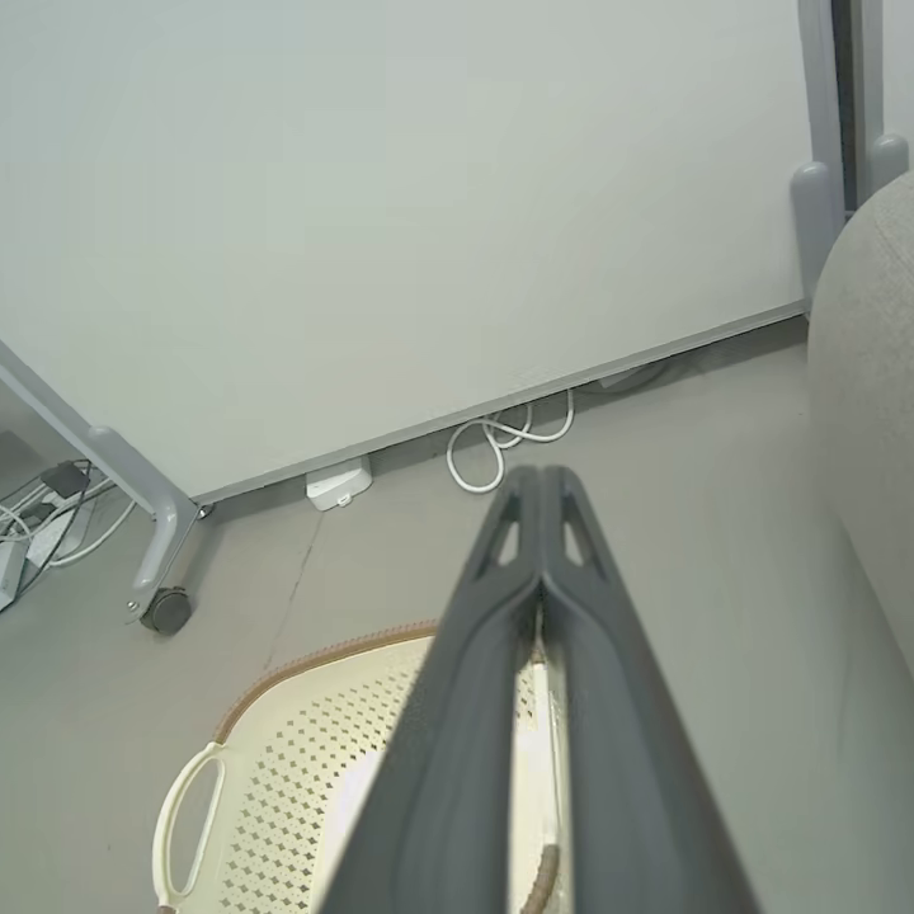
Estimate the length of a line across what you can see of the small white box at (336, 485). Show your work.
Actual size ≈ 9.7 cm
Edge pixels: (307, 495), (371, 475)
Size in the image = sqrt((371 - 307)^2 + (495 - 475)^2) = 67 px
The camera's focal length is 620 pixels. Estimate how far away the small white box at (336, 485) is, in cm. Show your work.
Distance from the camera = focal length * actual size / size in the image = 620 * 9.7 / 67 = 89.8 cm
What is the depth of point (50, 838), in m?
0.685
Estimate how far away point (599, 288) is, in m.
0.723
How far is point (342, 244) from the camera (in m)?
0.676
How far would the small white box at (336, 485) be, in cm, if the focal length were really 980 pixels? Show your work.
Distance from the camera = focal length * actual size / size in the image = 980 * 9.7 / 67 = 141.9 cm
